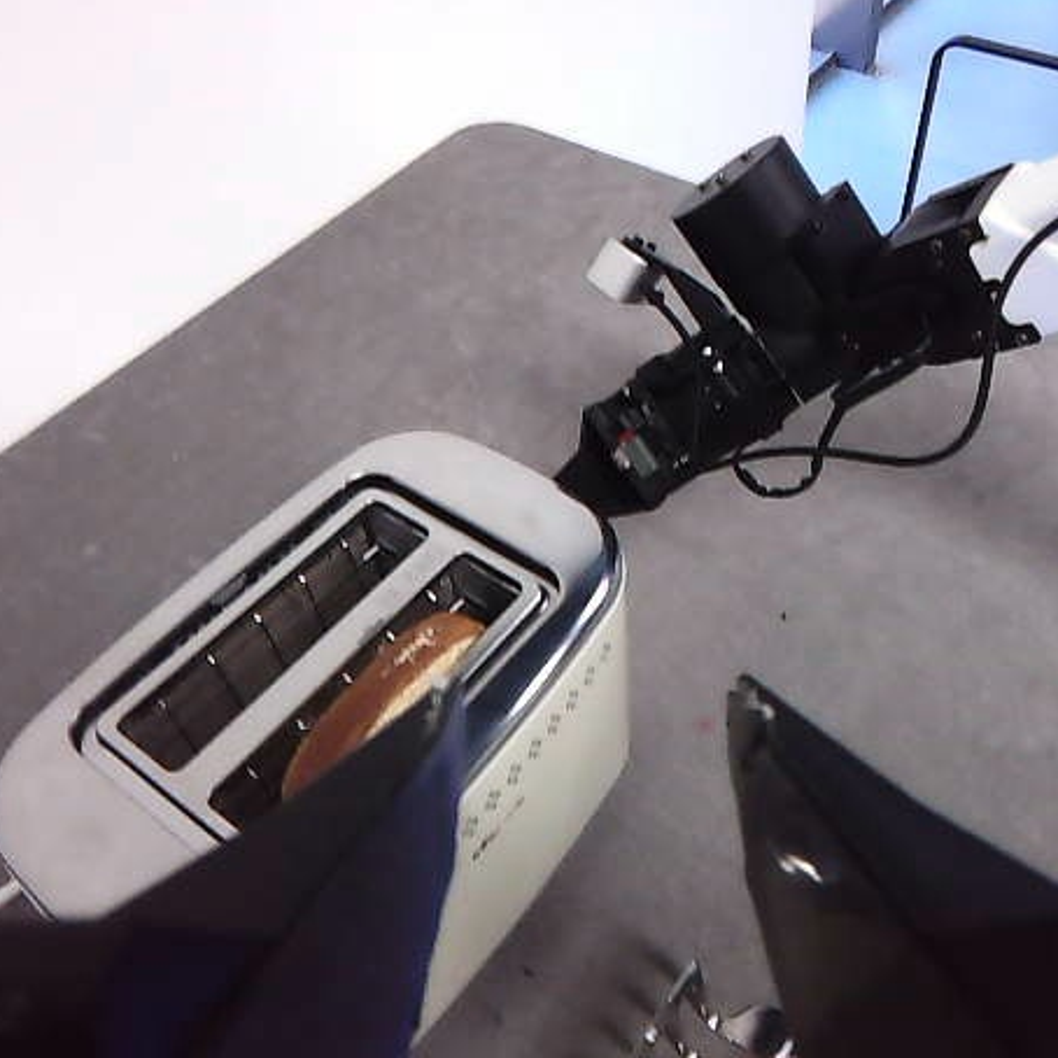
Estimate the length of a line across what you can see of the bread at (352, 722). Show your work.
Physical size ≈ 9.7 cm
Edge pixels: (281, 794), (459, 616)
Apparent size = sqrt((459 - 281)^2 + (794 - 616)^2) = 252 px
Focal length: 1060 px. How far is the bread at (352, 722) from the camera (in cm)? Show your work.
Distance from the camera = focal length * physical size / apparent size = 1060 * 9.7 / 252 = 40.8 cm
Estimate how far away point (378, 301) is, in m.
0.87
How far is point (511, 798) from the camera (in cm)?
43.1
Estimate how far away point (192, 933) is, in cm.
6.3
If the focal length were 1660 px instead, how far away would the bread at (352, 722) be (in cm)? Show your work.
Distance from the camera = focal length * physical size / apparent size = 1660 * 9.7 / 252 = 63.9 cm
